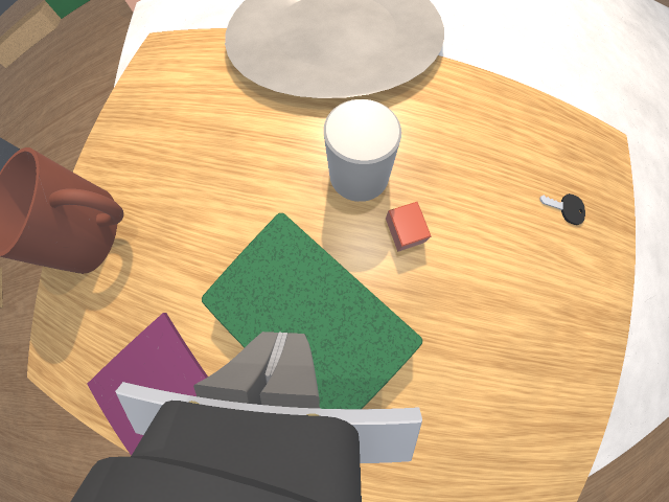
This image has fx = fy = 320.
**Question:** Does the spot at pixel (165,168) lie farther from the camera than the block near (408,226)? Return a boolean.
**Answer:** true

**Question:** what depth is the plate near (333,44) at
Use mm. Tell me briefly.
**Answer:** The depth of the plate near (333,44) is 240 mm.

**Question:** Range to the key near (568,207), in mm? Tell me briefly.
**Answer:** The camera sees the key near (568,207) at a depth of 207 mm.

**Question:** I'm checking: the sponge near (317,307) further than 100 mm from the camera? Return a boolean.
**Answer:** true

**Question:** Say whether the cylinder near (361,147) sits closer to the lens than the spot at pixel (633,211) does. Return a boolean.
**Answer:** true

